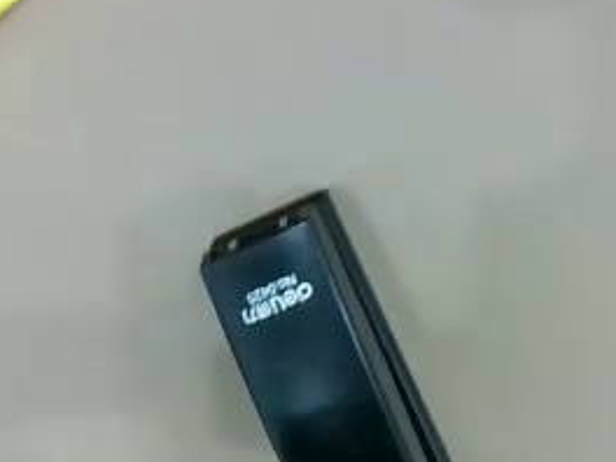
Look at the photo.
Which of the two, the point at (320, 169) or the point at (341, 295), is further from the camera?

the point at (320, 169)

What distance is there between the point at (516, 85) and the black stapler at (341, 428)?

9.4 cm

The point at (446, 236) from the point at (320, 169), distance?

3.6 cm

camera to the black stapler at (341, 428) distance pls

17.9 cm

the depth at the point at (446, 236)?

21.1 cm

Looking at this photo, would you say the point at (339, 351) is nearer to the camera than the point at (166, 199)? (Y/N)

Y

